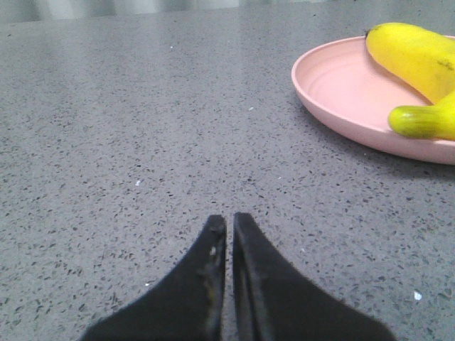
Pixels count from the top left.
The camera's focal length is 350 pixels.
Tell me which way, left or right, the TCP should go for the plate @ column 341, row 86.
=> Right!
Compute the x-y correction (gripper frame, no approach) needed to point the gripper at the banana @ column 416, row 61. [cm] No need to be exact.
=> Move 15 centimetres to the right and 5 centimetres up.
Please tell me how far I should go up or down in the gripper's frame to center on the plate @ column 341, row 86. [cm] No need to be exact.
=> For the arm to point straight at the plate @ column 341, row 86, its up/down shift in the end effector's frame is 2 centimetres up.
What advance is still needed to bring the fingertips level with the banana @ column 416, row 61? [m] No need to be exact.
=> 0.18 metres in the pointing direction.
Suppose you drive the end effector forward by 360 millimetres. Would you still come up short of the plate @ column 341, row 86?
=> No
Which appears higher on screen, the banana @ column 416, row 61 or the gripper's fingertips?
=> The banana @ column 416, row 61 is higher in the shot.
